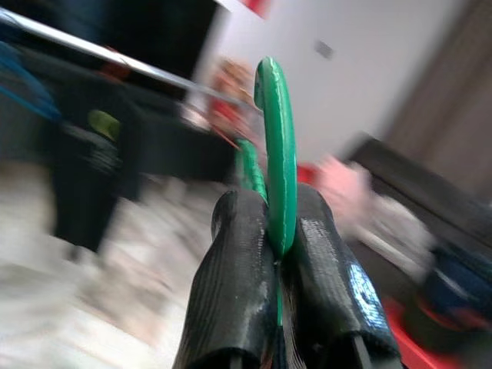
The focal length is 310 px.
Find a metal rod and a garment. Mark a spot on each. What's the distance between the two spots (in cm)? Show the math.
Metal rod: pixel (29, 26), depth ≈ 76.9 cm
Garment: pixel (96, 155), depth ≈ 93.4 cm
Gap in the image plane ≈ 31.7 cm
Depth gap = 93.4 − 76.9 = 16.5 cm
Distance = √(gap in the image plane² + depth gap²) = √(31.7² + 16.5²) = 35.7 cm
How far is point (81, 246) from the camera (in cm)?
103.0
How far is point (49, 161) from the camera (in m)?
0.96
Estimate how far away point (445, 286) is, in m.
0.88
